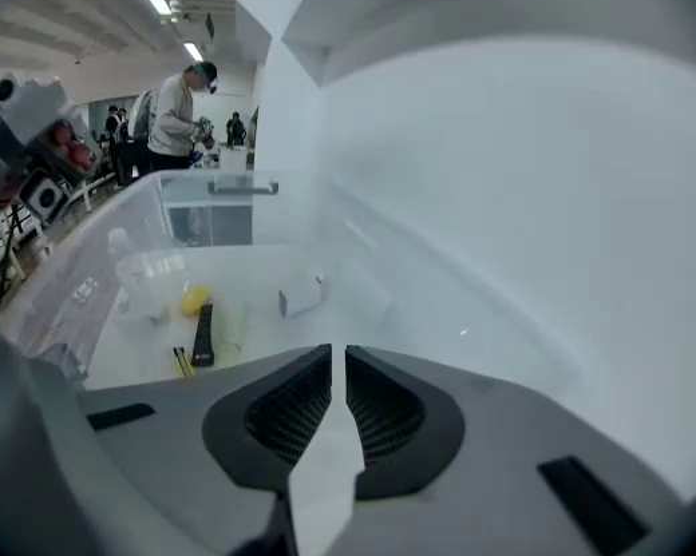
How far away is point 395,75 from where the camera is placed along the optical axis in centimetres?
25.0

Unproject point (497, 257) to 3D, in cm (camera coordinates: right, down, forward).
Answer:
(16.0, -1.8, 19.0)

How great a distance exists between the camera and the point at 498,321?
0.640ft

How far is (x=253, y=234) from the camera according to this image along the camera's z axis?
1.858ft

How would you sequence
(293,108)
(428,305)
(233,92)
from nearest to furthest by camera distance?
(428,305) → (293,108) → (233,92)

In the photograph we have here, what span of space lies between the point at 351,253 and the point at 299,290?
14.6cm

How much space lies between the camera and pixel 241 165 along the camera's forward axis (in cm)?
141.2

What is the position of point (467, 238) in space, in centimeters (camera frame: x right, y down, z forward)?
(14.2, -4.4, 21.8)

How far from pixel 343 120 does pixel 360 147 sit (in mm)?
135

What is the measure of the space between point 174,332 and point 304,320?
0.953 ft

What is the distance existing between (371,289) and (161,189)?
50.2 centimetres

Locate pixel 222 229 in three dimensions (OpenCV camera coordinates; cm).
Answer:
(-34.8, -13.0, 49.0)

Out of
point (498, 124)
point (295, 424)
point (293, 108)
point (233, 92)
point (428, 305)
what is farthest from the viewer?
point (233, 92)

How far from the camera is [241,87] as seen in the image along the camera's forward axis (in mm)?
2881

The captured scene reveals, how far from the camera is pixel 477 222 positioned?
20.4cm

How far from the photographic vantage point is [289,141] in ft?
1.94

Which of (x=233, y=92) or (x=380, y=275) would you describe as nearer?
(x=380, y=275)

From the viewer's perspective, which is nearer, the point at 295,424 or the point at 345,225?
the point at 295,424

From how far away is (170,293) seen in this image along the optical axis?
404 mm

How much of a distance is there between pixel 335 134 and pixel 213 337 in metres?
0.58

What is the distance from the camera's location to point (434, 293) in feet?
0.89

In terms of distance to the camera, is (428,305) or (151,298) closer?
(428,305)

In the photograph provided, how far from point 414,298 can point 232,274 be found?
18.75 inches
